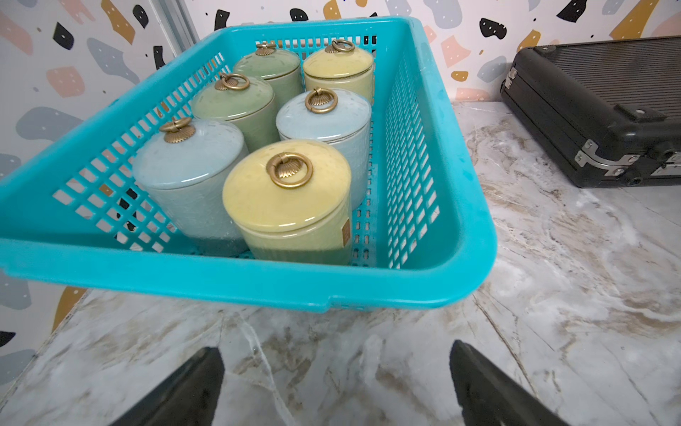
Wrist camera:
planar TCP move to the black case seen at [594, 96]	10 inches right, 3 inches up
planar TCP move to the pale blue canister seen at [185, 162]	4 inches left, 2 inches up
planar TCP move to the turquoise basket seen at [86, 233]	7 inches left, 0 inches up
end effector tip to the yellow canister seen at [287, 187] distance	3 inches
